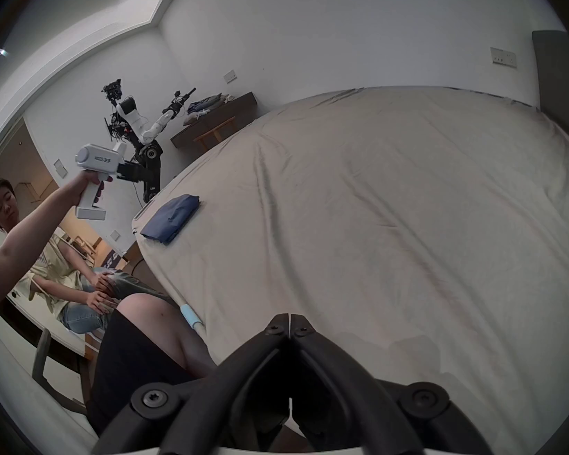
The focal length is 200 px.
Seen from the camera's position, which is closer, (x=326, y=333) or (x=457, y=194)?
(x=326, y=333)

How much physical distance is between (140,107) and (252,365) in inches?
102.05

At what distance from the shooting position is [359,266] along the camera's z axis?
0.21 metres

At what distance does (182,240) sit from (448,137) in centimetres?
69.3

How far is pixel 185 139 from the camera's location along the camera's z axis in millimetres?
1723

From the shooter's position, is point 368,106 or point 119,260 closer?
point 368,106

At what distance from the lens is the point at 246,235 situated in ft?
1.13

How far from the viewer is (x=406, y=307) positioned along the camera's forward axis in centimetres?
15.6

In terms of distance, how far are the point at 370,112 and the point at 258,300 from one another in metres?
0.72

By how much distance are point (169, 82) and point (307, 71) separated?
5.652ft

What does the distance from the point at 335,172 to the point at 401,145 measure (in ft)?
0.56

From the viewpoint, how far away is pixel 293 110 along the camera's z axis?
1.09m

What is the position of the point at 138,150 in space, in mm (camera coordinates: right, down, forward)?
(-1241, -662, 1301)

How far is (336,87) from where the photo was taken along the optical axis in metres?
1.14

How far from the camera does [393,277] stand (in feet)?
0.61

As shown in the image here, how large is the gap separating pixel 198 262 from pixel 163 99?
2.42m

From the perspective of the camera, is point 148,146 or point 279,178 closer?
point 279,178

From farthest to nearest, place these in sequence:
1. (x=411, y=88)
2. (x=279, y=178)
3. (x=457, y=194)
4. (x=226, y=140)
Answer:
1. (x=226, y=140)
2. (x=411, y=88)
3. (x=279, y=178)
4. (x=457, y=194)

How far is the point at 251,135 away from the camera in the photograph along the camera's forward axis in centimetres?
97.5

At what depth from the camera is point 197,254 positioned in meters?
0.37

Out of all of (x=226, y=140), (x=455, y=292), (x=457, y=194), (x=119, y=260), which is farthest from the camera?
(x=119, y=260)

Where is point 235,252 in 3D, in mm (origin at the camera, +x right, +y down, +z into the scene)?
(-84, 41, 325)

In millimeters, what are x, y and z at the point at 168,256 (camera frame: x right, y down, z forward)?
(-279, 68, 418)
